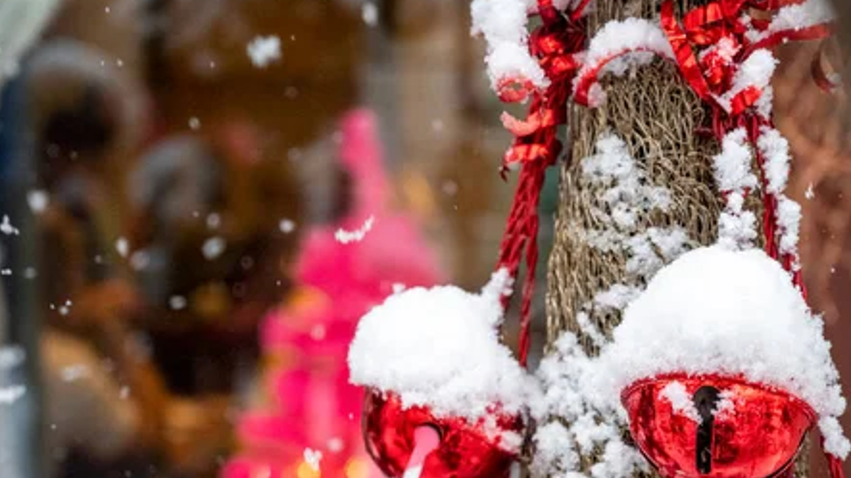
Q: For the log: distance between the snow cap on bell at 729,333 and the red jingle bell at 715,430 (cm)?
A: 4.4 cm
Q: What depth does the camera see the red jingle bell at 715,430 at (cm)?
A: 80.5 cm
Q: The surface at 796,27 and the surface at 667,336: distance (cm)?
A: 17.6 cm
Q: I'd like the distance from the camera to the snow cap on bell at 729,333. (Unit: cm)
A: 79.4 cm
Q: Work out how far the surface at 486,457 is from the camera's viewpoint. (Unit: cm)
A: 90.2 cm
